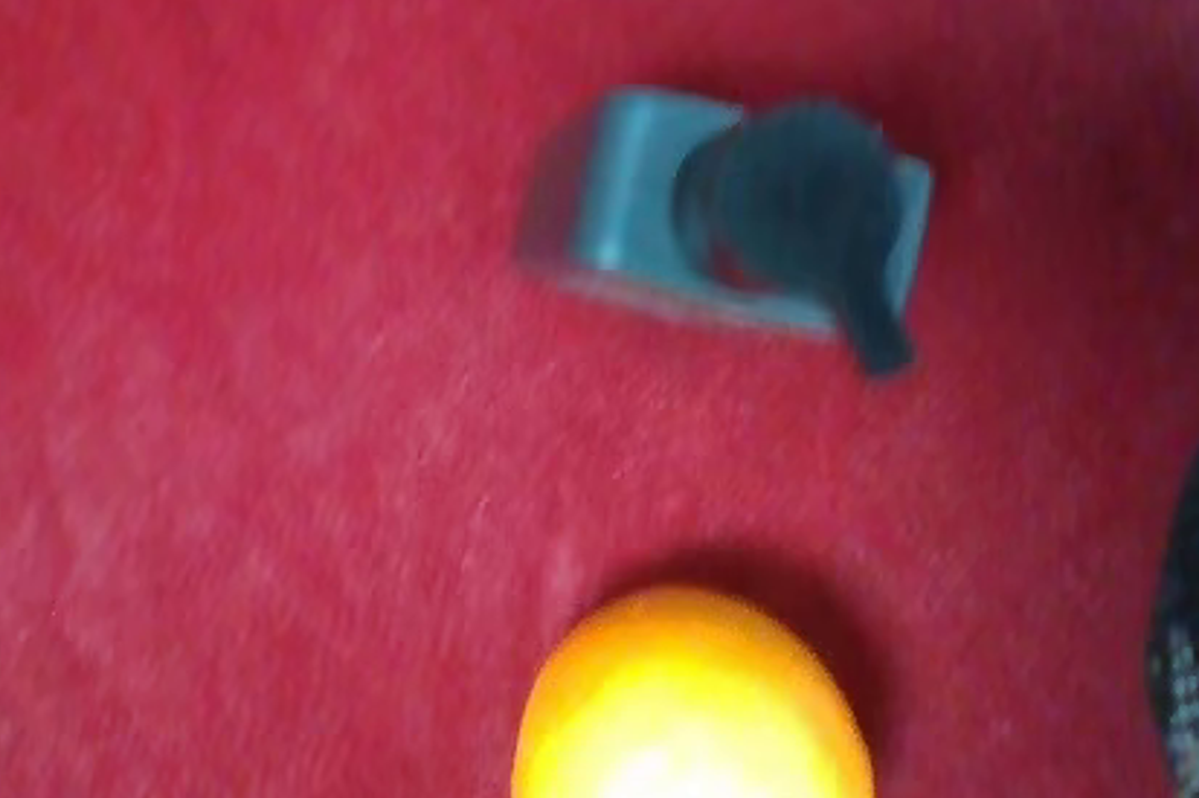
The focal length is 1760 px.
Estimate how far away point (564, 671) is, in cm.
37.4
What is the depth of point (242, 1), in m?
0.411
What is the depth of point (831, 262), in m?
0.279
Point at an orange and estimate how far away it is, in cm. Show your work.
Position in the image: (677, 712)
Edge pixels: (526, 706), (846, 706)
Size in pixels = 846 - 526 = 320 px
Actual size ~ 6.6 cm
Distance = focal length * actual size / size in pixels = 1760 * 6.6 / 320 = 36.3 cm
